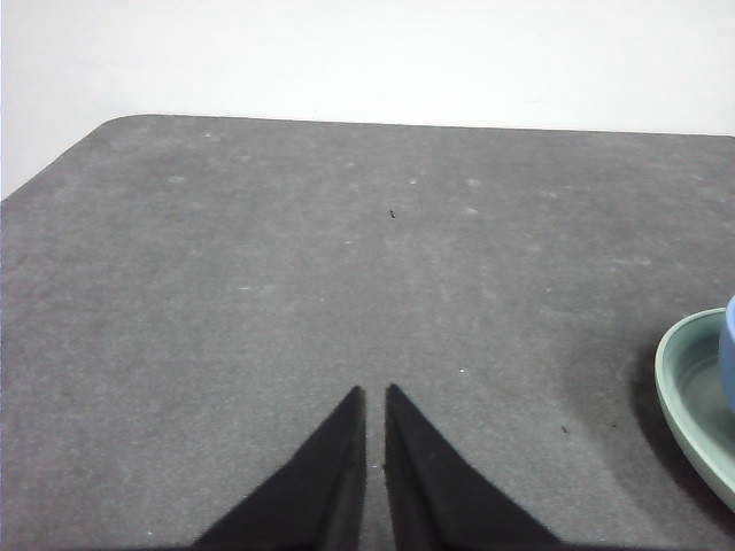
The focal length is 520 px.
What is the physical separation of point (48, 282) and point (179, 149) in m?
0.276

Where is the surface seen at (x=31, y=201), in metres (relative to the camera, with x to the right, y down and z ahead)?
(-0.310, -0.067, 0.472)

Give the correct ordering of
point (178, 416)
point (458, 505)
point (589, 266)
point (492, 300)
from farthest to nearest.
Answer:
point (589, 266), point (492, 300), point (178, 416), point (458, 505)

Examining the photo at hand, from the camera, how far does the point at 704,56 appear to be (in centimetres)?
69.4

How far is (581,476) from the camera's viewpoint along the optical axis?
0.252 m

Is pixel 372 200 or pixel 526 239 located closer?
pixel 526 239

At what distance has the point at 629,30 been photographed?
0.672 meters

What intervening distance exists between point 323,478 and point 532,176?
55.2 cm

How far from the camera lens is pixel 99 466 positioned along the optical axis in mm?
245

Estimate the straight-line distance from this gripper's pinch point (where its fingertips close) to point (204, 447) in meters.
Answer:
0.167

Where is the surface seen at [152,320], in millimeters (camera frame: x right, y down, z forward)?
(-144, 29, 337)

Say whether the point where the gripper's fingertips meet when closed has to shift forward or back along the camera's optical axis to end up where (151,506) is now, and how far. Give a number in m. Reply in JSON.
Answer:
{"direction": "forward", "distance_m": 0.106}

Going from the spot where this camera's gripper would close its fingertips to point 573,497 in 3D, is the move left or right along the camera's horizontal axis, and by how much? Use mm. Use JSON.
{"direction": "right", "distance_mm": 90}

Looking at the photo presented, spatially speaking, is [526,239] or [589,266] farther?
[526,239]

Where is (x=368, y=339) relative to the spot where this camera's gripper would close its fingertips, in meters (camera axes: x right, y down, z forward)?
(-0.006, 0.010, 0.208)

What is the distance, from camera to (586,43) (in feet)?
2.224

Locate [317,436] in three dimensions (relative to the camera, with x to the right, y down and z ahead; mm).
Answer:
(-11, 30, 96)

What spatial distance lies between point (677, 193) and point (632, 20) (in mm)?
259

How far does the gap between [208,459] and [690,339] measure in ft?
0.911

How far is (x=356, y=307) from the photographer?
0.359m

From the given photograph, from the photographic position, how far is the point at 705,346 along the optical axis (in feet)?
1.031

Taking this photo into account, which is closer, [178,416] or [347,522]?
[347,522]

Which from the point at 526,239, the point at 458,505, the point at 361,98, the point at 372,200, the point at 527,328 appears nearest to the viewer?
the point at 458,505

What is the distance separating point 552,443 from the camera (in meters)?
0.268

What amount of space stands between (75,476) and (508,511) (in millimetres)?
236

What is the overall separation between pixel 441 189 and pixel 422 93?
22.6cm

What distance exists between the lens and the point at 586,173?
0.598m
